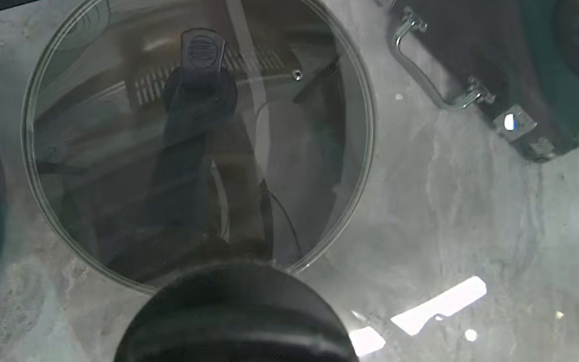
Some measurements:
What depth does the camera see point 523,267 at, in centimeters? About 47.5 centimeters.
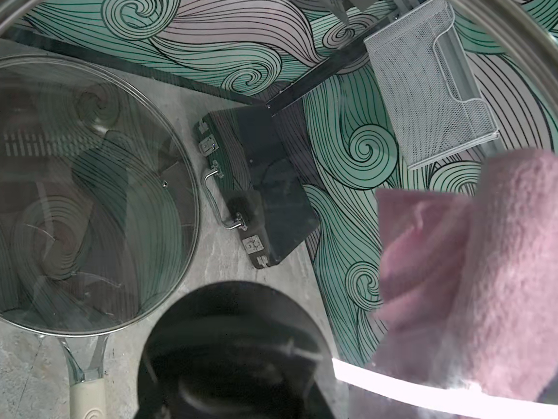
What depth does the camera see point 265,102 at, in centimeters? About 92.5 centimeters.
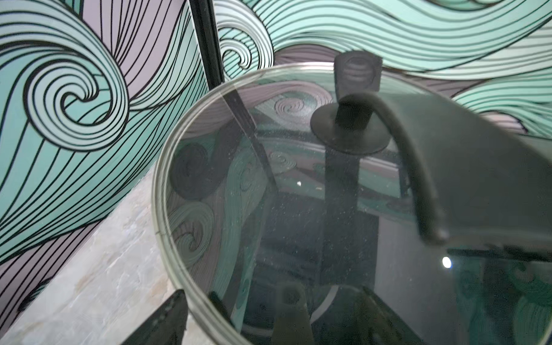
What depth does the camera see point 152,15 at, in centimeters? About 30.1 centimeters.
